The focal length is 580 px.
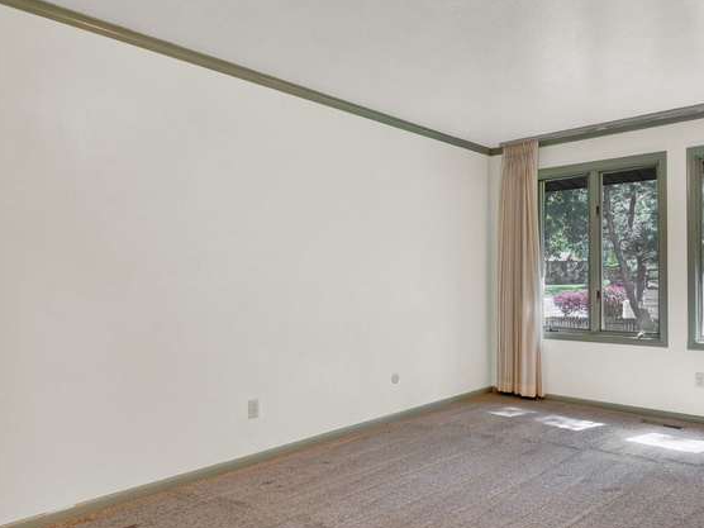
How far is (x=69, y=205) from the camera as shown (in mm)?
3304

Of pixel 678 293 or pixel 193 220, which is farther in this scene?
pixel 678 293

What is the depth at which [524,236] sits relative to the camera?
5469 millimetres

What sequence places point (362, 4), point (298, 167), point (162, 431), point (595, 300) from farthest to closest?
point (595, 300) > point (298, 167) > point (162, 431) > point (362, 4)

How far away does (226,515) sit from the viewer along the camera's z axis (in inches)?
123

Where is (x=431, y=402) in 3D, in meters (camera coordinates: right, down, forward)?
(0.74, 1.26, 5.20)

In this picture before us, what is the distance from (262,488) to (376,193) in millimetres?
2421

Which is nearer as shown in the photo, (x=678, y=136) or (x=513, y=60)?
(x=513, y=60)

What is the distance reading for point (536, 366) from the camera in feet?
17.6

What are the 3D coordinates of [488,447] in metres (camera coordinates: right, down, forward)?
(0.98, 1.32, 4.00)

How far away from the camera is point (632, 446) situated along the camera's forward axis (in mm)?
3796

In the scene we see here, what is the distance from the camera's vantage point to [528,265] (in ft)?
17.8

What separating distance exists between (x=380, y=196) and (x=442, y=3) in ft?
6.78

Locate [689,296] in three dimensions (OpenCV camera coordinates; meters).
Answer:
(2.80, 0.27, 4.38)

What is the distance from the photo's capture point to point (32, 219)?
3.19 metres

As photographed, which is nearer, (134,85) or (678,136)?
(134,85)

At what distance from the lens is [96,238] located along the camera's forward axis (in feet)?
11.1

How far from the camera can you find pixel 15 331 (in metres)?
3.11

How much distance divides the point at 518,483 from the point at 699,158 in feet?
10.2

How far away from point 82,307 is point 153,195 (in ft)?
2.39

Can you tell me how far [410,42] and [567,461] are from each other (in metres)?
2.81

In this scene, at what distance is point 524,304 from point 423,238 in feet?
3.98

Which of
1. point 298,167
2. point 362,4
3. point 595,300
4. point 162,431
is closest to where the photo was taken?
point 362,4
